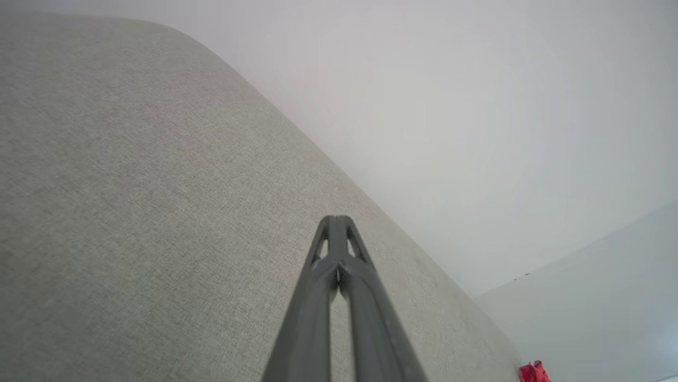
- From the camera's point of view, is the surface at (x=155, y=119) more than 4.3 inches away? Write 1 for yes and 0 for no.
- 1
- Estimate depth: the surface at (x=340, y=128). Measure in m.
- 0.599 meters
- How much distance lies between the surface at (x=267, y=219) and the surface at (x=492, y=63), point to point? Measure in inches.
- 19.9 inches
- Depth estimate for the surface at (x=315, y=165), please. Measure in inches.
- 15.9 inches
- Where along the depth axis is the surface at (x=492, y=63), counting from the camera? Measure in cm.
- 48.9 centimeters
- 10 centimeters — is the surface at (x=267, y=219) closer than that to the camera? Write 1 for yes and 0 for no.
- 0
